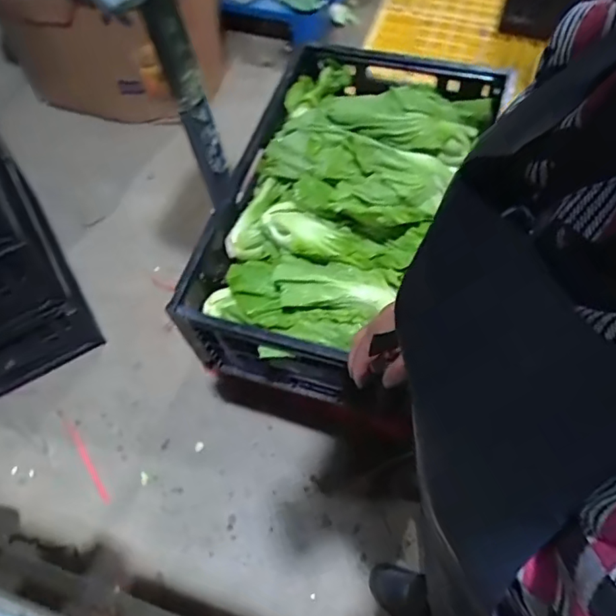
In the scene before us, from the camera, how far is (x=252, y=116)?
1.94 metres

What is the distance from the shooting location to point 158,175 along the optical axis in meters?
1.68

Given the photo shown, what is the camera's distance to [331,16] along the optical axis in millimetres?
1993

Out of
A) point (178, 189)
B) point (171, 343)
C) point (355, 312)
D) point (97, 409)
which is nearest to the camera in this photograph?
point (355, 312)

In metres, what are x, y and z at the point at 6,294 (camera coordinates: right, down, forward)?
(-0.580, -0.026, 1.023)

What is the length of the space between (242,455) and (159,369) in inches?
13.18

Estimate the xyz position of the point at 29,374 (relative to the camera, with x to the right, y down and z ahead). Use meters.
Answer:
(-0.651, 0.156, 1.243)

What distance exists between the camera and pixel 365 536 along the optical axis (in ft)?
3.79

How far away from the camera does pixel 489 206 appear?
9.89 inches

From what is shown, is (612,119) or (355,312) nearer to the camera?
(612,119)

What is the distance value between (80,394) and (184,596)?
20.48 inches

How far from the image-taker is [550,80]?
0.915 feet

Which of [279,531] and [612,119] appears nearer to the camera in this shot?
[612,119]

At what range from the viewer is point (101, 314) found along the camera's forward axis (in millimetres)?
1323

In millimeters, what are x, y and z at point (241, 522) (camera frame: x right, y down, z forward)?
(-147, 472, 1175)

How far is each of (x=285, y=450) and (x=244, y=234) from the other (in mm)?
583

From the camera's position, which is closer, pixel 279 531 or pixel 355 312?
pixel 355 312

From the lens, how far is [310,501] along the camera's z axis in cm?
118.6

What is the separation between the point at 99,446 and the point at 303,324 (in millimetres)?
738

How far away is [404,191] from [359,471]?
0.67m

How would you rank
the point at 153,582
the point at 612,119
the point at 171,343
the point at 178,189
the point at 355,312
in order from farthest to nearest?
the point at 178,189 → the point at 171,343 → the point at 153,582 → the point at 355,312 → the point at 612,119

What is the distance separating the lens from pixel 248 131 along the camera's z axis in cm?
194.7

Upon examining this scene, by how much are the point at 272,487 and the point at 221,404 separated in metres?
0.23
